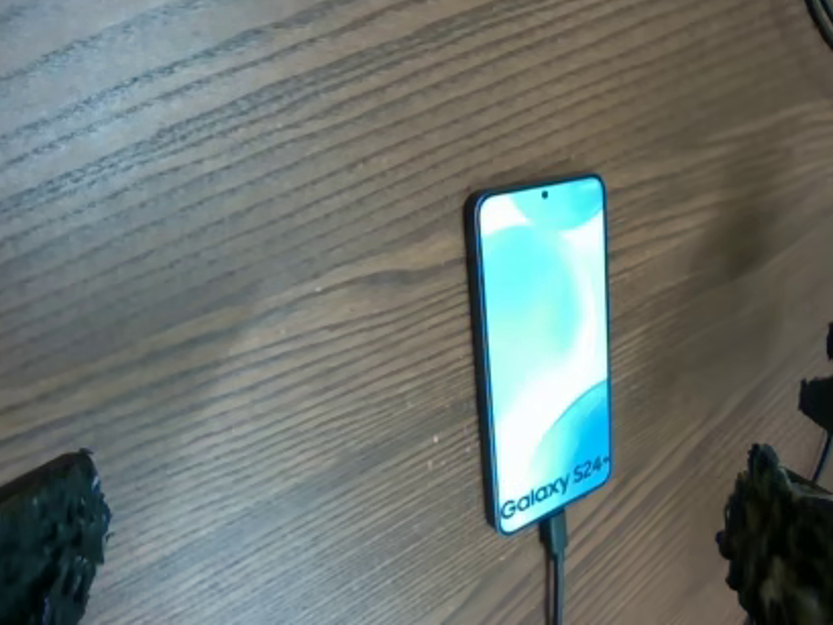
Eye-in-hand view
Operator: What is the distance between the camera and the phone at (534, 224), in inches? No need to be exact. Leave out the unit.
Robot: 11
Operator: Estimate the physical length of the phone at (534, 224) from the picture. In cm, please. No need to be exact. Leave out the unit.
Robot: 16
